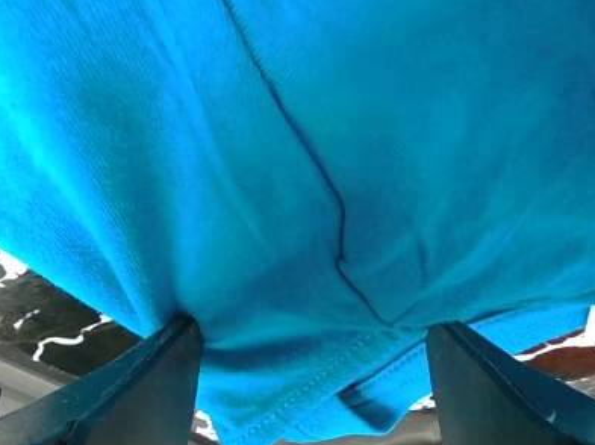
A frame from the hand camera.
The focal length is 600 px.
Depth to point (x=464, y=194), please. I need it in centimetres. 12 cm, roughly.
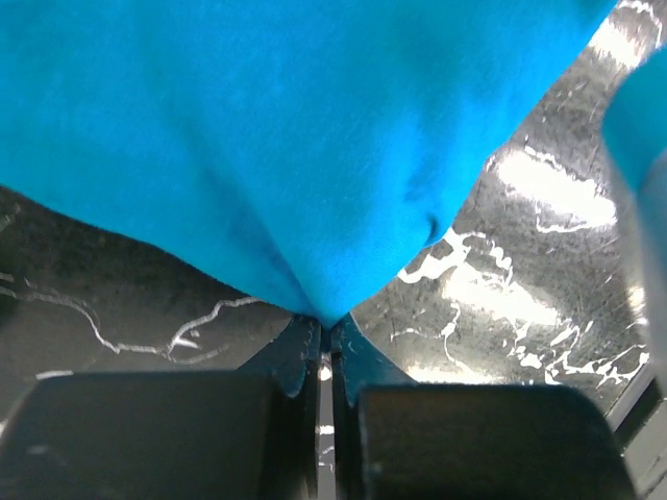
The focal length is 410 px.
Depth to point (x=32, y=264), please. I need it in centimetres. 12 cm, roughly.
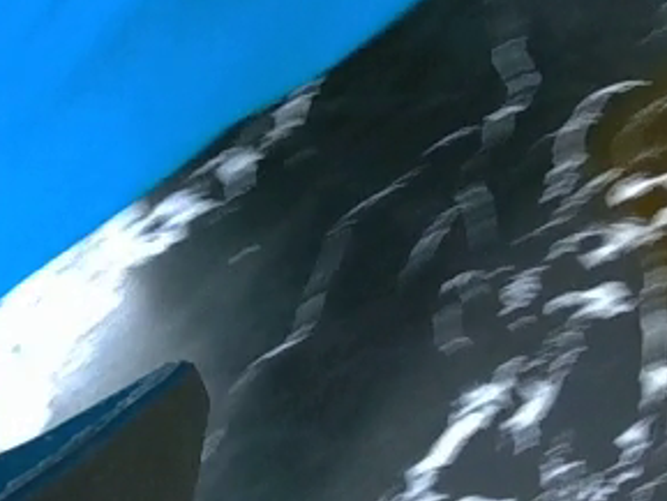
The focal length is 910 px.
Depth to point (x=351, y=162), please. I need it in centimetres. 25 cm, roughly.
